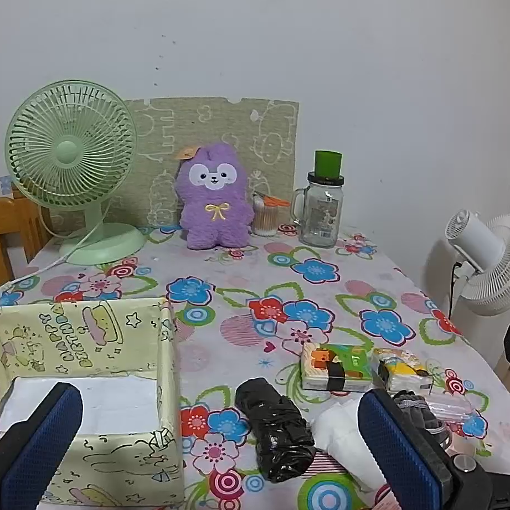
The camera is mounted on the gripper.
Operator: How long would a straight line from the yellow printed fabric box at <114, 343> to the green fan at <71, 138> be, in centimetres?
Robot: 32.4 centimetres
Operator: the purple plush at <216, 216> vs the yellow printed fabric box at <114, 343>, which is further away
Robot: the purple plush
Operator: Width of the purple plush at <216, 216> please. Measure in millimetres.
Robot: 124 millimetres
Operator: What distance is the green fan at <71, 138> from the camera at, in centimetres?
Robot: 43.6 centimetres
